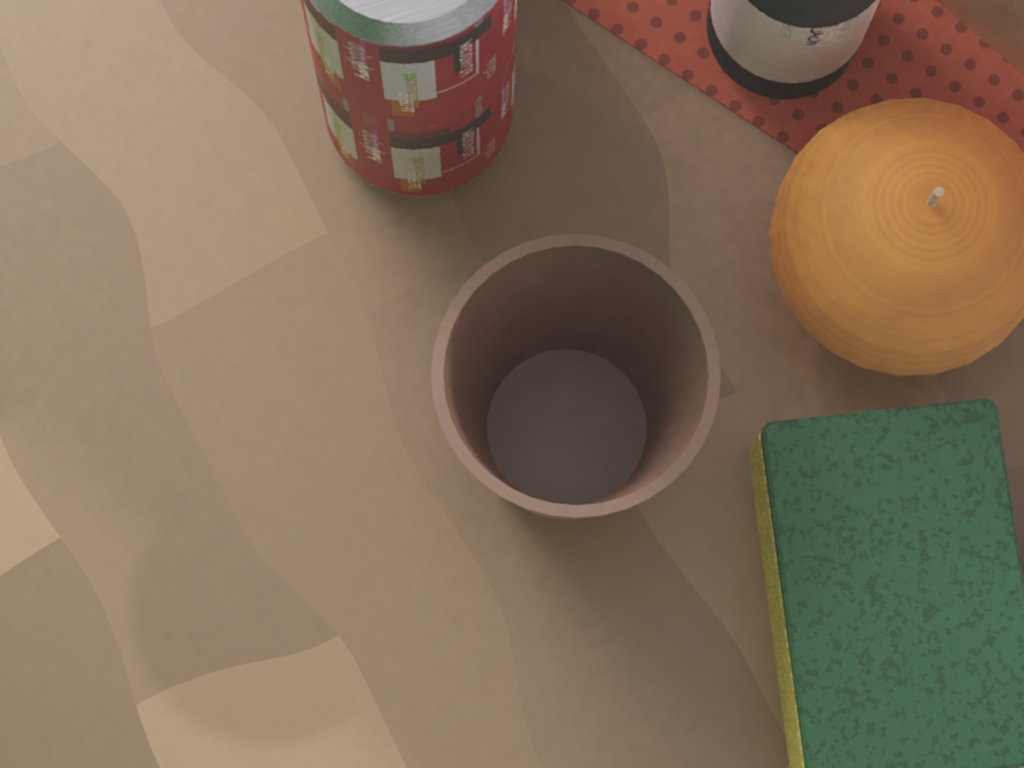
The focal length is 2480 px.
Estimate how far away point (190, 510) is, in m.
0.68
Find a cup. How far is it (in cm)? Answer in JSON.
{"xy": [575, 376], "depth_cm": 68.3}
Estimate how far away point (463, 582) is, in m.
0.68
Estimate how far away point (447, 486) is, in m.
0.68
